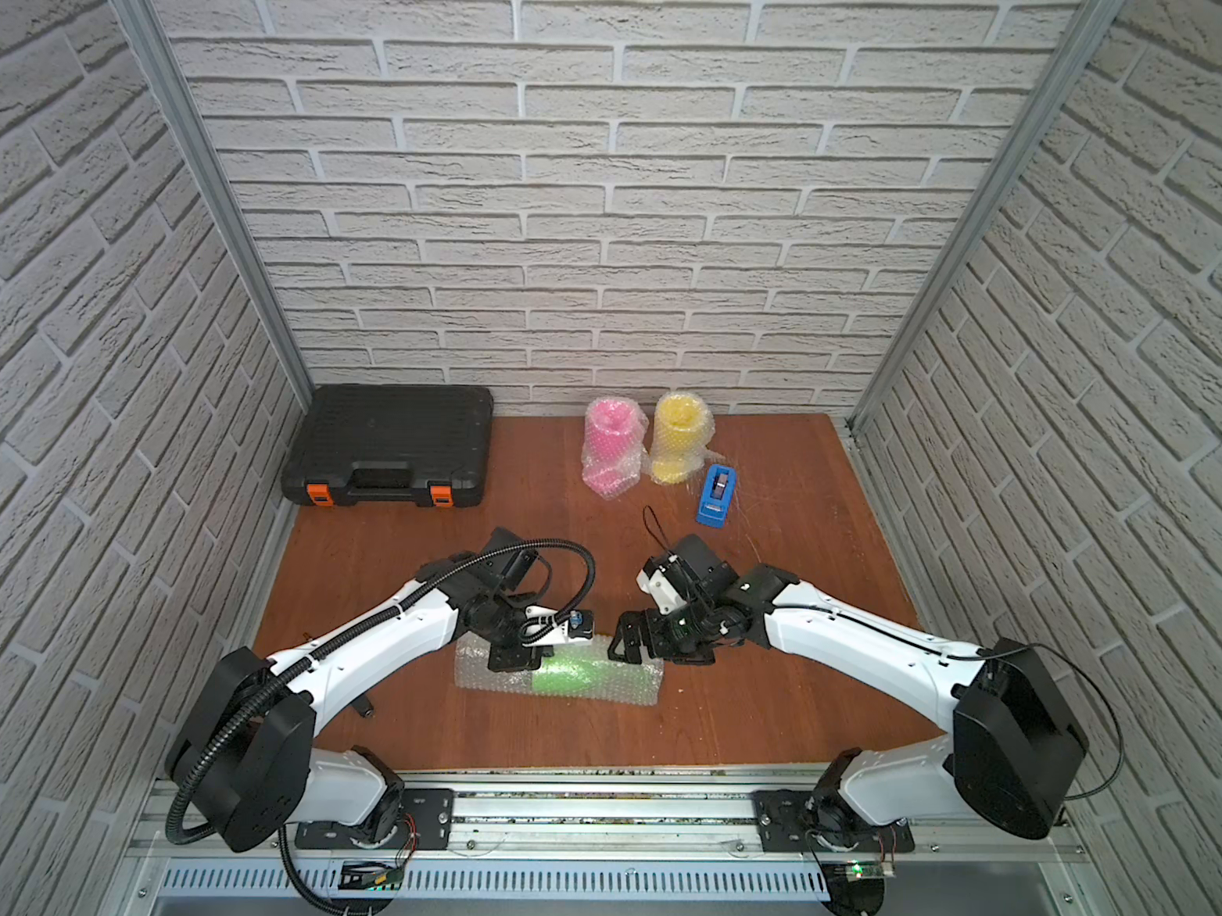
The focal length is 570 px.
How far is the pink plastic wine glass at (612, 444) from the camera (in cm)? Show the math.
Actual size ~ 17.7 cm
Opposite edges: (607, 490), (616, 398)
Size in the image = sqrt((616 - 607)**2 + (490 - 398)**2) = 92 px
Depth = focal length * actual size / size in the image = 570 * 17.7 / 92 = 109.7 cm
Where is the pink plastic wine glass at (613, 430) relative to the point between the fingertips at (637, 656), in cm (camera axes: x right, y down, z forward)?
-2.1, -34.2, 15.6
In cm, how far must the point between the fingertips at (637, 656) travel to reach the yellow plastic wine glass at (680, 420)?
44.9
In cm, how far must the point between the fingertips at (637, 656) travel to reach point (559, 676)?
11.7
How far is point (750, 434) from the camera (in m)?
1.23
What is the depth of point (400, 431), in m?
1.10
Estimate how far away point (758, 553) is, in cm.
102.5
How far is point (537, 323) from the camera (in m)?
1.08
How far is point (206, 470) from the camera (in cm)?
88.0
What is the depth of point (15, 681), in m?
0.57
